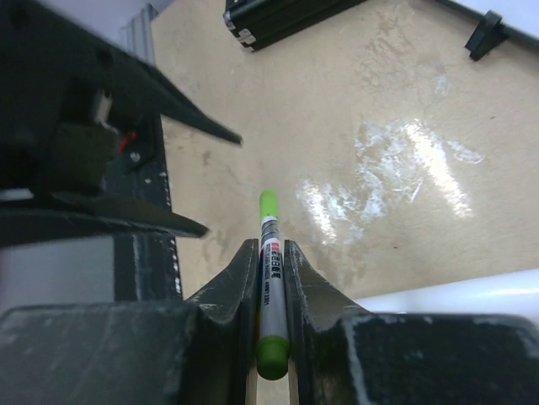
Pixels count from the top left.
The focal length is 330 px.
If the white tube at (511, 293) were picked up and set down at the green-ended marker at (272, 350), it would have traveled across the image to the left.
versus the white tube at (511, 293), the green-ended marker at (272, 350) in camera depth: closer
